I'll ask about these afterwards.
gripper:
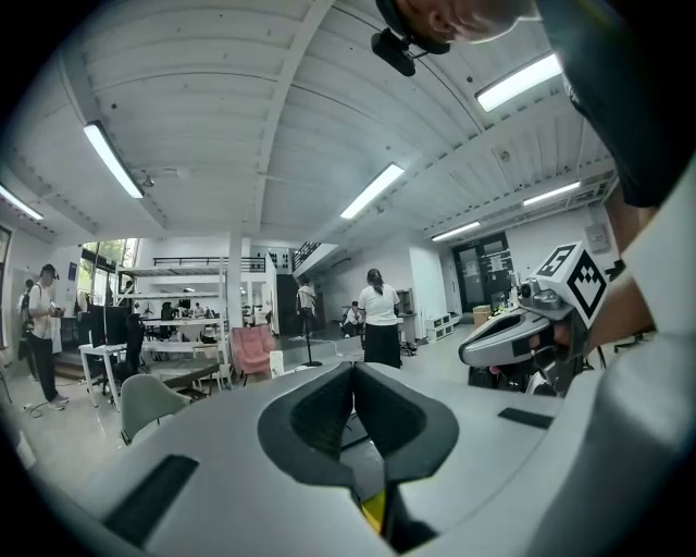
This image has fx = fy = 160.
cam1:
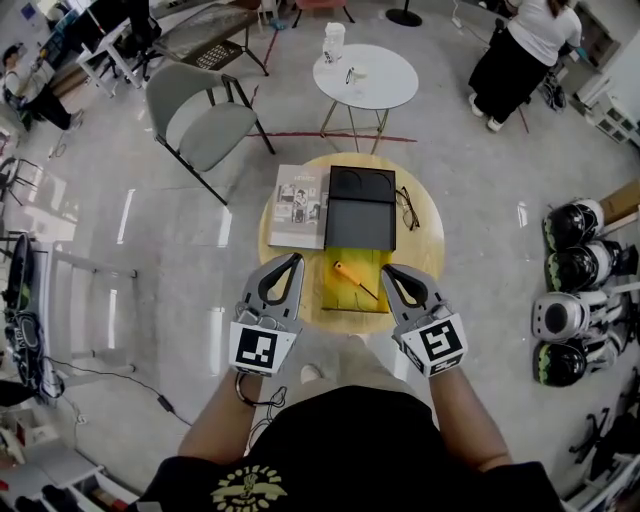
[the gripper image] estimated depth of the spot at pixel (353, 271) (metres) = 5.25
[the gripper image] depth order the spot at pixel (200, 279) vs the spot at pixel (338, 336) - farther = spot at pixel (200, 279)
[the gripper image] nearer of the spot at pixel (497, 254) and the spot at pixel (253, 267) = spot at pixel (497, 254)
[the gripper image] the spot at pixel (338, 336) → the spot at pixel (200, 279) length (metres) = 6.74
